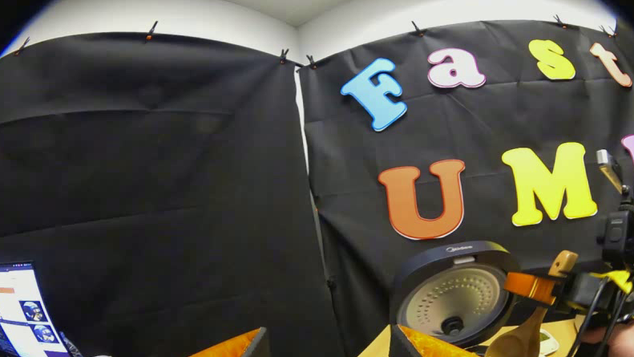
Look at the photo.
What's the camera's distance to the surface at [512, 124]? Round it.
About 69 cm from the camera.
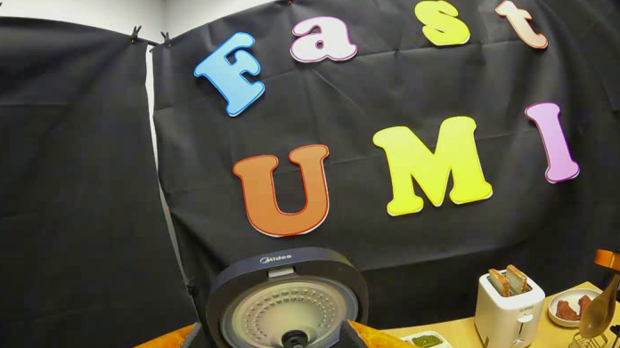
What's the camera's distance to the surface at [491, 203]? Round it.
About 73 cm from the camera.
